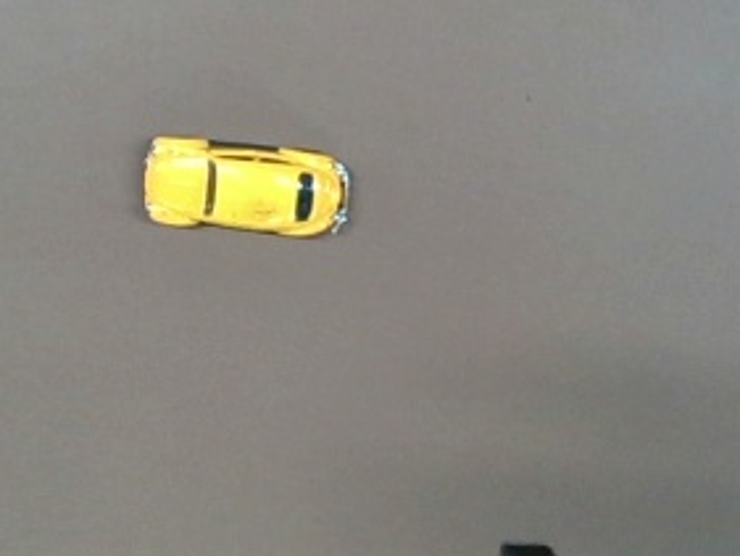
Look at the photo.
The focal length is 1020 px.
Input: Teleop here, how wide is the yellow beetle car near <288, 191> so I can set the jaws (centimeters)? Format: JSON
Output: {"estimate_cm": 4.4}
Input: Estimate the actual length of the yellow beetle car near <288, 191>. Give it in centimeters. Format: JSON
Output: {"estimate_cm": 10.7}
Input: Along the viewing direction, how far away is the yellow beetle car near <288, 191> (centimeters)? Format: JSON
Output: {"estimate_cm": 52.8}
